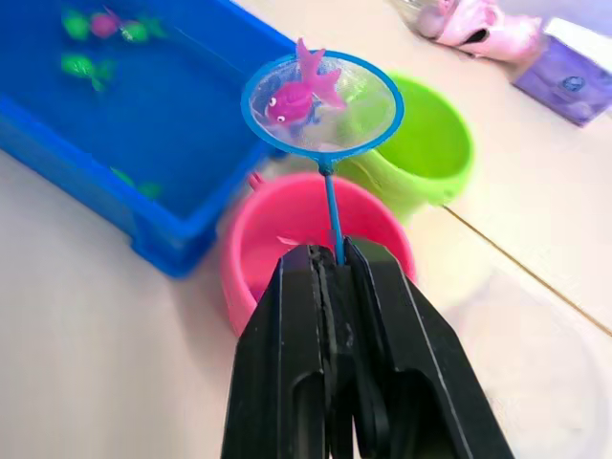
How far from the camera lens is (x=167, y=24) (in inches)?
13.34

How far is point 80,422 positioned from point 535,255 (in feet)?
1.376

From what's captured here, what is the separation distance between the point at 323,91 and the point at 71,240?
0.193m

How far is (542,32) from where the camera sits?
1.731 ft

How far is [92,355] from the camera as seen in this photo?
225 mm

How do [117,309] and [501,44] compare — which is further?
[501,44]

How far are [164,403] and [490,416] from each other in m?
0.219

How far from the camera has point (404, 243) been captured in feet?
0.753

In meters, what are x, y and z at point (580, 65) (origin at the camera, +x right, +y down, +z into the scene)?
(0.374, -0.218, 0.502)

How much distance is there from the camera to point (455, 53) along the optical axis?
0.535 metres

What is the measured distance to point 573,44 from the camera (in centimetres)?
49.9

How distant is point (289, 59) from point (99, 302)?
0.617ft

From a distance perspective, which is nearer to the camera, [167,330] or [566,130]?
[167,330]

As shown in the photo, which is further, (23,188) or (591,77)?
(591,77)

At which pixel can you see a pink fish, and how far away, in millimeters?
(299,94), 181 millimeters

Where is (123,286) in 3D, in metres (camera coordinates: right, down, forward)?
(-0.120, 0.040, 0.245)

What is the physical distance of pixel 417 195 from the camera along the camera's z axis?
267 mm

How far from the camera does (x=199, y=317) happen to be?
251 millimetres
